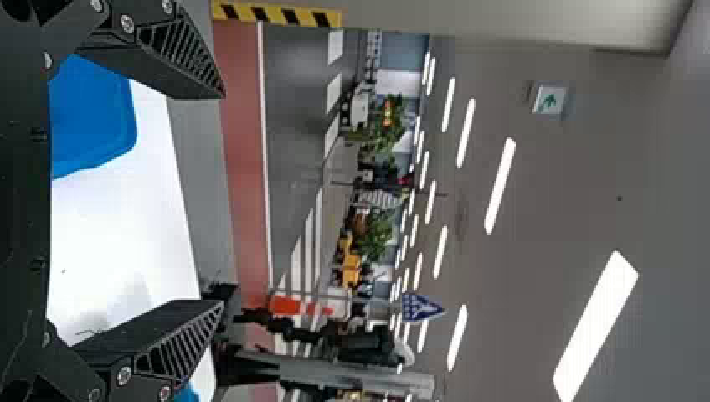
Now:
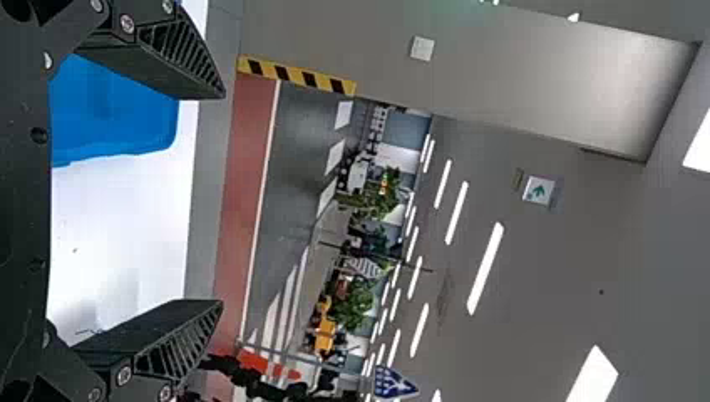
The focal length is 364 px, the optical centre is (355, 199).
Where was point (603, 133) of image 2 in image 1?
[619, 27]
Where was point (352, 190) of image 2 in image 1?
[356, 124]
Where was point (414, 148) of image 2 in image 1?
[414, 69]
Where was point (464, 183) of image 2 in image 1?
[471, 101]
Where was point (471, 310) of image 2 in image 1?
[489, 229]
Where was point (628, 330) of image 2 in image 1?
[648, 233]
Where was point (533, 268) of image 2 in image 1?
[548, 182]
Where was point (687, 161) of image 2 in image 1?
out of view
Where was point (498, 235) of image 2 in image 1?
[510, 151]
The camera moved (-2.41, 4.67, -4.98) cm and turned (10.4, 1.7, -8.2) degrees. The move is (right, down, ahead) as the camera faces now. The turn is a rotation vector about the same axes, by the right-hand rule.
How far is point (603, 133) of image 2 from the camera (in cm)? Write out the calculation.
Match in image 1: (619, 27)
Lens distortion: small
Corrected for the turn = (619, 27) rotated by (-10.4, -1.7, 8.2) degrees = (604, 139)
Disparity in y = 139 - 133 = 6 px, too small to triangulate
Depth ≈ 220.9 cm
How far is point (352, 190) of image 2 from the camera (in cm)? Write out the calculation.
Match in image 1: (356, 124)
Lens distortion: small
Corrected for the turn = (356, 124) rotated by (-10.4, -1.7, 8.2) degrees = (351, 191)
Disparity in x = 351 - 352 = -1 px, too small to triangulate
Depth ≈ 973.5 cm
